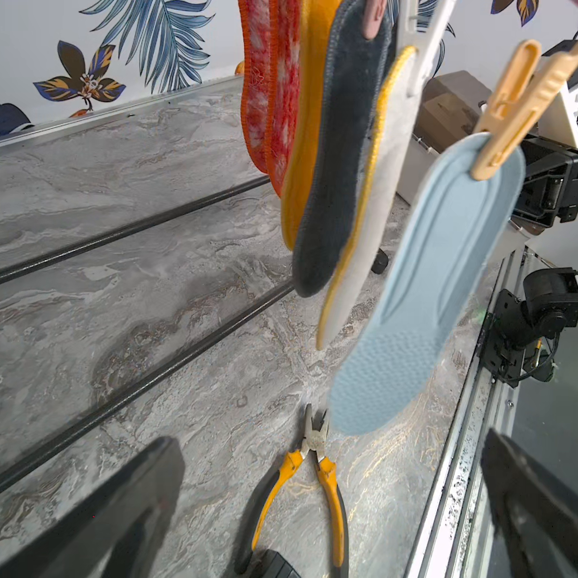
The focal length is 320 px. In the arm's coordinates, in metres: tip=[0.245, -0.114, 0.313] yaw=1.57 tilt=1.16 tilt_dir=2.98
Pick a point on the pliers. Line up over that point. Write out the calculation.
Pliers: at (314, 430)
Spot straight below the gripper: (230, 517)
Gap right in the picture ≈ 0.083 m
Gap up in the picture ≈ 0.082 m
Picture right, in the arm's axes = (cos(yaw), sin(yaw)) = (cos(1.57), sin(1.57)) = (0.001, 1.000)
Picture up, in the arm's axes = (-sin(yaw), cos(yaw)) = (-1.000, 0.001)
Move = gap right · picture right + gap up · picture up = 0.083 · (0.001, 1.000) + 0.082 · (-1.000, 0.001) = (-0.082, 0.083) m
Goal = tip + move = (0.245, -0.114) + (-0.082, 0.083) = (0.163, -0.031) m
Distance to move = √((-0.082)² + 0.083²) = 0.117 m
Already lined up (within 0.02 m)? 0.117 ≥ 0.02, so no
